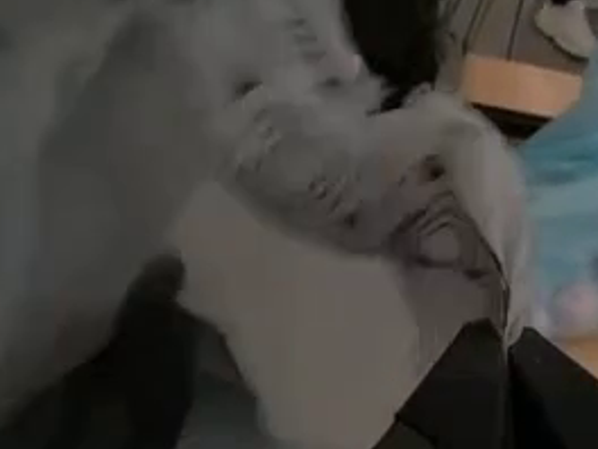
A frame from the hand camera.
- the spot at <585, 384> observed depth (cm): 8
- the spot at <565, 232> z-depth (cm): 57
- more distant: the spot at <562, 159> or the spot at <438, 425>: spot at <562, 159>
- range the spot at <585, 384> to the spot at <547, 209> (cm): 52
- the spot at <449, 363> depth from viewpoint (cm): 9
- nearest to cam (the spot at <490, 395>|the spot at <547, 209>): spot at <490, 395>
